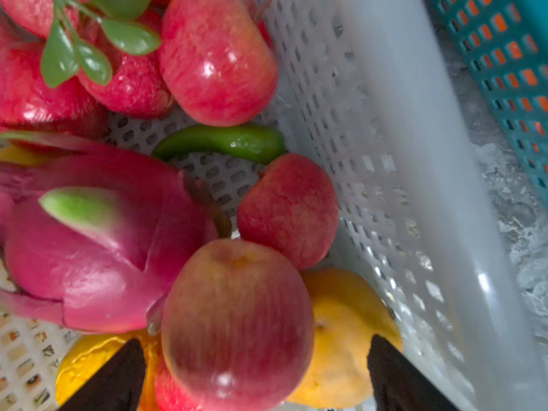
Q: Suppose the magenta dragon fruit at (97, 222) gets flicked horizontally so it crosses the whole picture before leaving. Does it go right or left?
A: right
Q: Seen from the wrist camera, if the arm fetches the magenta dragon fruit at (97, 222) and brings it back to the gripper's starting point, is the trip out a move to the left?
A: yes
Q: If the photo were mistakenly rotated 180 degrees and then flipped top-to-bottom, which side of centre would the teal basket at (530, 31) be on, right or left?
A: left
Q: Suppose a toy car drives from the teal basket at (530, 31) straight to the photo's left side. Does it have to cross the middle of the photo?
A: yes
